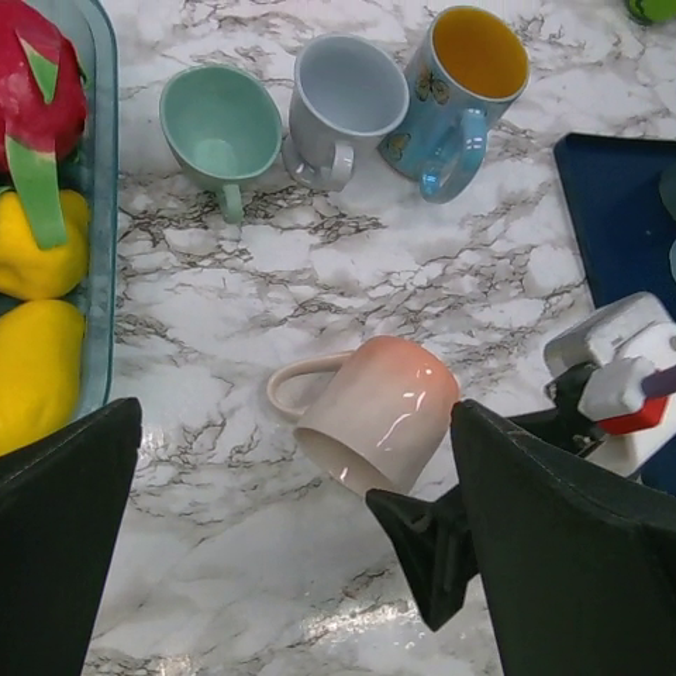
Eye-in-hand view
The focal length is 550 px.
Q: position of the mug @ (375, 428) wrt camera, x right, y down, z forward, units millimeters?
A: 35, 51, 334
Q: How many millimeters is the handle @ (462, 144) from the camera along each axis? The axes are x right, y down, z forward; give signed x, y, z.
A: 107, -147, 404
